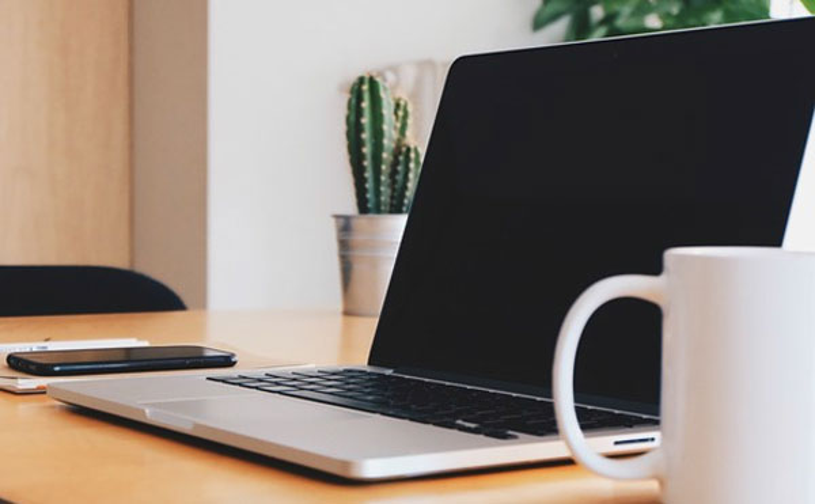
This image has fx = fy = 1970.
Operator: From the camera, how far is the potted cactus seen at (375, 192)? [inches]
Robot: Its depth is about 78.0in.
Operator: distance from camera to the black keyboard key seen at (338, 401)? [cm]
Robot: Around 98.4cm.
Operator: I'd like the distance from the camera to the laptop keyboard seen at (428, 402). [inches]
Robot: The depth is 38.8in.
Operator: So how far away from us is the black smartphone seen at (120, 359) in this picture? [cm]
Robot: The camera is 119.9cm from the black smartphone seen at (120, 359).
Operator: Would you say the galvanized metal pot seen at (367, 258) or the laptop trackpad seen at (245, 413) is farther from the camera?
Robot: The galvanized metal pot is the more distant one.
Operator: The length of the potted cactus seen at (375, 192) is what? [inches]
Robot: About 9.2in, I think.
